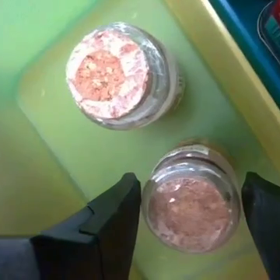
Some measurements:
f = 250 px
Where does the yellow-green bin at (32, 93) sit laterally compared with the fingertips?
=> Around 100 mm left.
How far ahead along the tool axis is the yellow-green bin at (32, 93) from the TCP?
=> It's 70 mm.
